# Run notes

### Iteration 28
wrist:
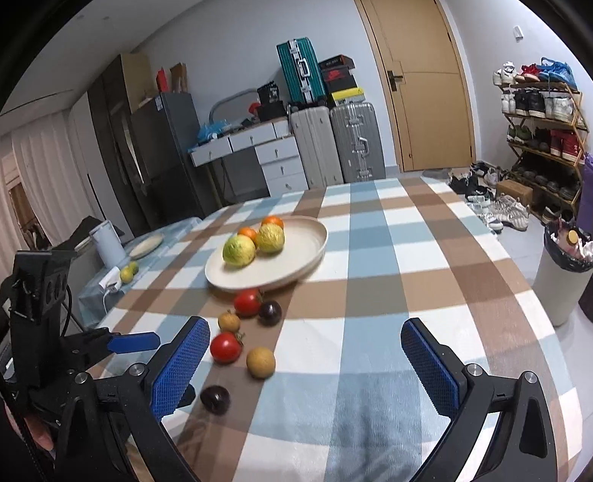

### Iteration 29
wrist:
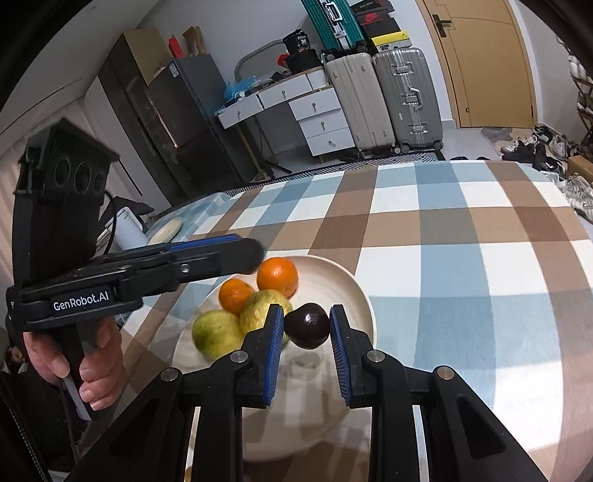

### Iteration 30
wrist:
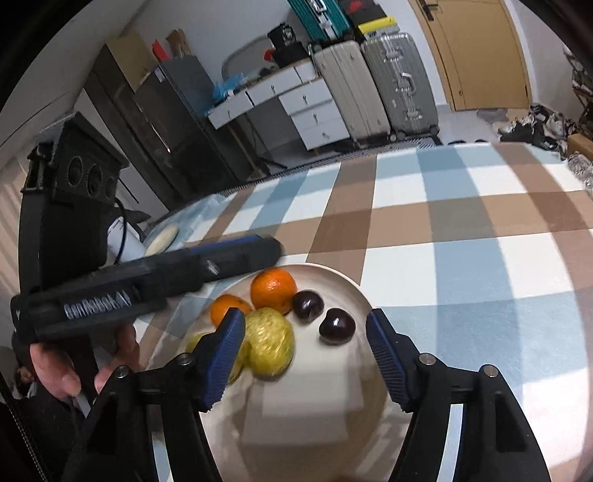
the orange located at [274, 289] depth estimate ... 7.1 inches.
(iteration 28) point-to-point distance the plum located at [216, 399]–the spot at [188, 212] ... 91.8 inches.
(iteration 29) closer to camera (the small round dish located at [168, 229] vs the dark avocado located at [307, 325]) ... The dark avocado.
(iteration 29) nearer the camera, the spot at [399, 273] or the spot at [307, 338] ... The spot at [307, 338].
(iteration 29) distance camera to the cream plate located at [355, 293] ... 7.0 inches.
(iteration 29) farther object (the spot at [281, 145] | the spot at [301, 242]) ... The spot at [281, 145].
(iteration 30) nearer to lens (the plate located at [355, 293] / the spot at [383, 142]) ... The plate located at [355, 293].
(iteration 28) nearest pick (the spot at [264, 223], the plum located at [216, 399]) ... The plum located at [216, 399].
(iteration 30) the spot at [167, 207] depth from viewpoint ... 105.5 inches.
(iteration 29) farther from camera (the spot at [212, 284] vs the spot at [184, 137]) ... The spot at [184, 137].
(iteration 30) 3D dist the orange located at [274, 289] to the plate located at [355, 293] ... 2.5 inches.
